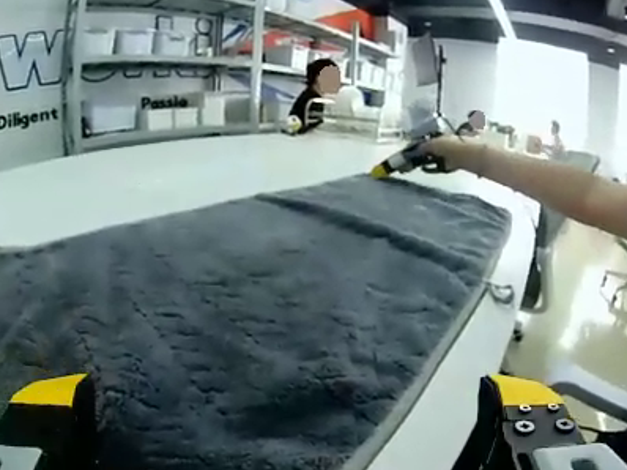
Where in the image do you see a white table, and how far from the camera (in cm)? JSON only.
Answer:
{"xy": [167, 182], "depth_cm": 54.9}

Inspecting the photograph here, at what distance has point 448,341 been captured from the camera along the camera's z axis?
0.670ft

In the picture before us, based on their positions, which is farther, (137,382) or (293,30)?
(293,30)

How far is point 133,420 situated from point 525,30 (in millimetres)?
6205

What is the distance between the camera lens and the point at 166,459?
10.1 cm

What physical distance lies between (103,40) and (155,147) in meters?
1.476

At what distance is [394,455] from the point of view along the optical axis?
12.6 cm

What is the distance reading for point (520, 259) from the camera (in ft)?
1.151

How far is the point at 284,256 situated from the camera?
297mm

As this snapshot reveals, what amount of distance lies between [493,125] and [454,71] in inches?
94.82

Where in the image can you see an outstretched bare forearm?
(577, 196)

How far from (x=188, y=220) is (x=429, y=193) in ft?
1.365

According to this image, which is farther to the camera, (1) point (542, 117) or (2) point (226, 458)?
(1) point (542, 117)

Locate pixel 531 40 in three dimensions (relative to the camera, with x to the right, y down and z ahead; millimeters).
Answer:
(3777, -3233, 4034)

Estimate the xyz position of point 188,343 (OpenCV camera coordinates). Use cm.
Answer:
(-7.0, 6.2, 17.4)

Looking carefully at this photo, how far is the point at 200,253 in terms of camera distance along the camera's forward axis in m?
0.286

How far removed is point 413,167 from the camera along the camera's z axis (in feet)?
1.989

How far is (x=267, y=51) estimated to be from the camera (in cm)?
301.2

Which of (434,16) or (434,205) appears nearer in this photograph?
(434,205)
